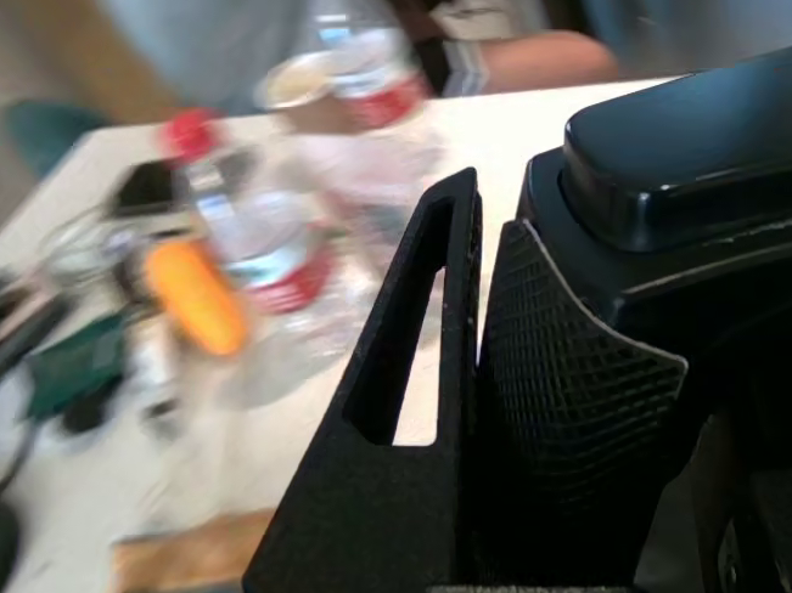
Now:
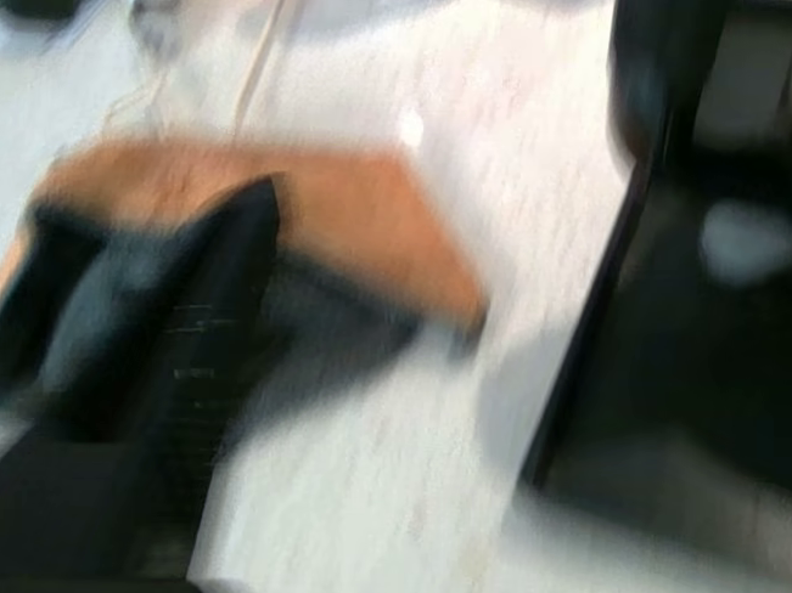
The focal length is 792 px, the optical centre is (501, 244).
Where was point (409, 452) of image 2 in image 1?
out of view
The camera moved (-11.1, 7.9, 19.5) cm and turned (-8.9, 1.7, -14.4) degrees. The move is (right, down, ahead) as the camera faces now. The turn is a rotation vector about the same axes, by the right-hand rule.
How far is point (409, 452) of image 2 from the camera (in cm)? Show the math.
Same point in image 1: out of view, so can't triangulate
Depth by eye ≈ 23.9 cm
